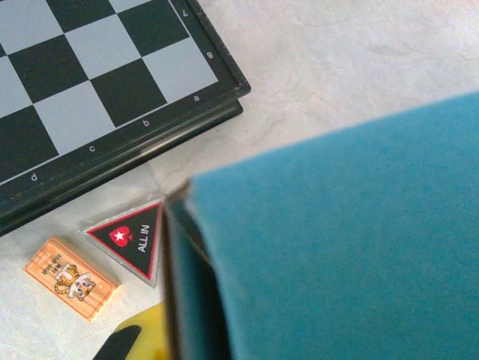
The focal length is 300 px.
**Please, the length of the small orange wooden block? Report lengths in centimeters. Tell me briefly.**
Around 5.9 cm long.

